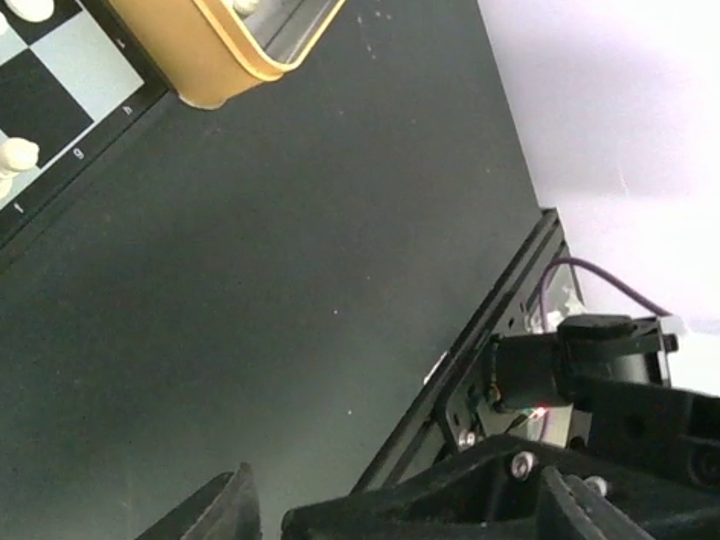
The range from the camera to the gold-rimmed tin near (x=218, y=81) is 274 mm.
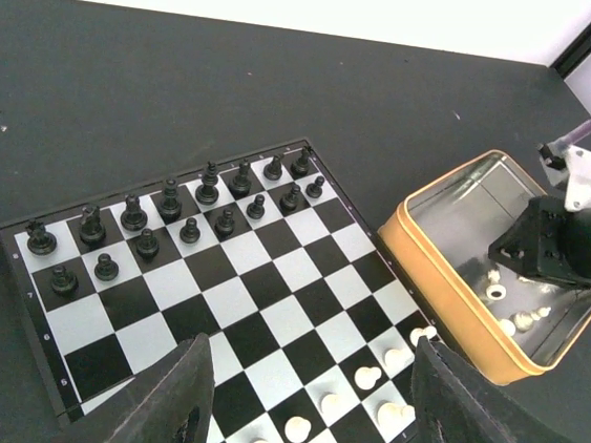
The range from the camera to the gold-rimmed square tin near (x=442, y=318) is 360 mm.
